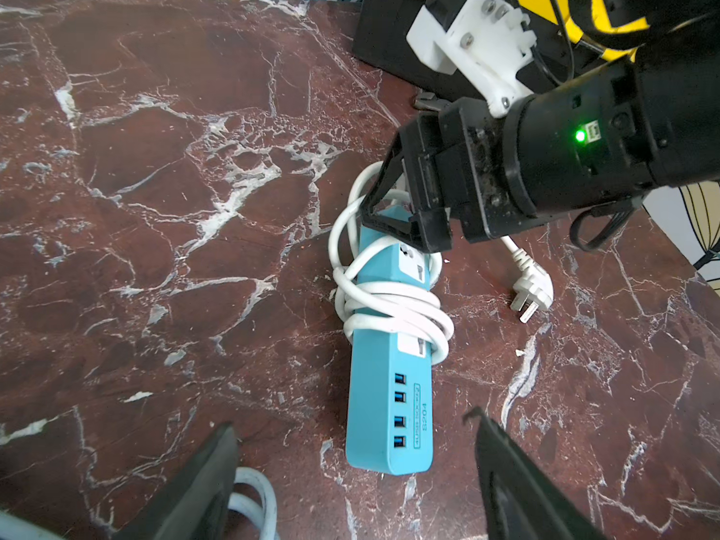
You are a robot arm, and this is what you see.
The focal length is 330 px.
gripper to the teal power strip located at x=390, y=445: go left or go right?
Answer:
That's right.
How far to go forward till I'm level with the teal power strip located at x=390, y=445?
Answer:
Roughly 4.7cm ahead of the tips.
